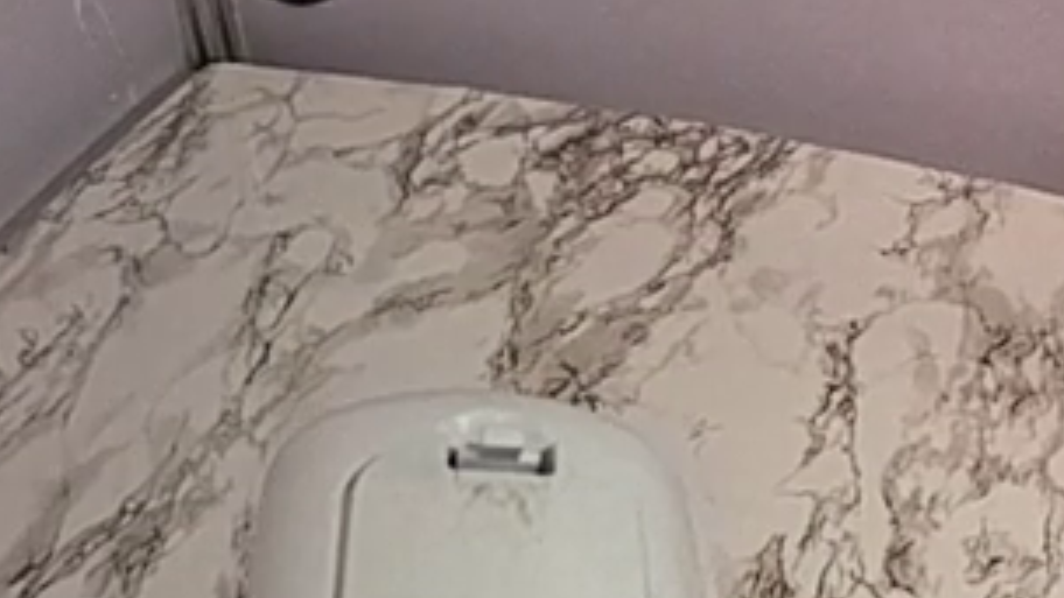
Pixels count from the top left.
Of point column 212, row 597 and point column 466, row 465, point column 466, row 465 is higher.
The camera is 15 inches above the table.
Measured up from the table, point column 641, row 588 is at 11 inches.
